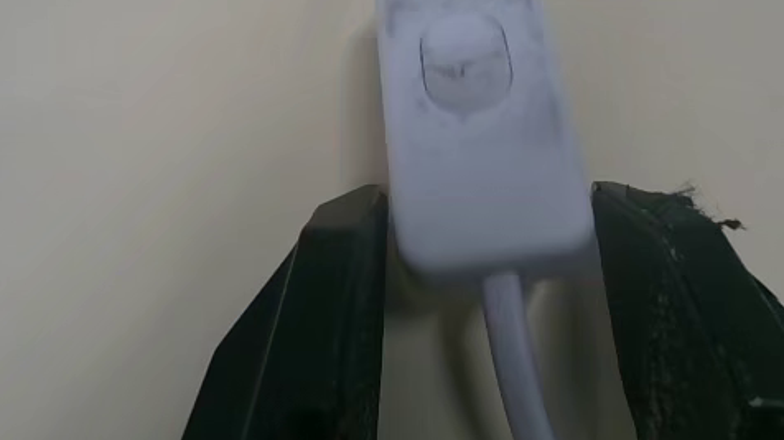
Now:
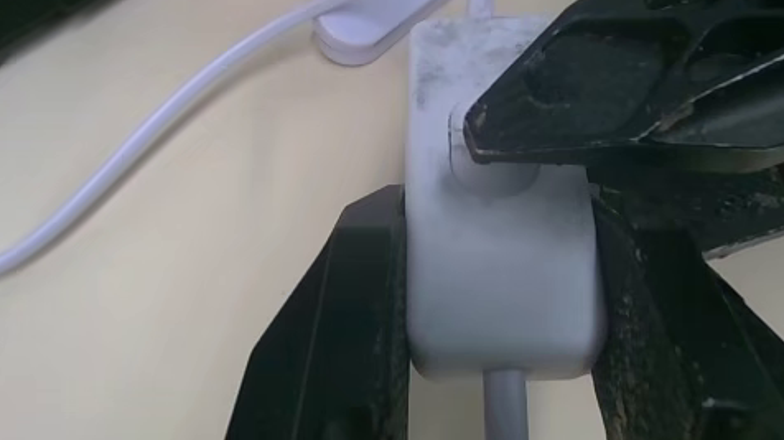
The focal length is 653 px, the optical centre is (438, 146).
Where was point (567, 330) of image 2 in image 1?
moved
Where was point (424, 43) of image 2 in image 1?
moved
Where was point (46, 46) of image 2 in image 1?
out of view
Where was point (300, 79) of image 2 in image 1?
out of view
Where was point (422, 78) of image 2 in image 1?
moved
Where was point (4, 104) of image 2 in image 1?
out of view
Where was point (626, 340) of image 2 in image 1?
on the gripper
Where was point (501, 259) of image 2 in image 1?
moved
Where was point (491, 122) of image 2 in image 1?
moved
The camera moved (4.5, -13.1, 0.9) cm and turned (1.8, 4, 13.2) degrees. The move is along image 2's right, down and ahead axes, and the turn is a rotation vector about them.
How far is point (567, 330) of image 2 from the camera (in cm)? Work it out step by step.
In image 1: it moved, so can't triangulate
Depth by eye ≈ 7.5 cm
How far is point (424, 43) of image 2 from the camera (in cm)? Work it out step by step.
In image 1: it moved, so can't triangulate
Depth by eye ≈ 9.8 cm
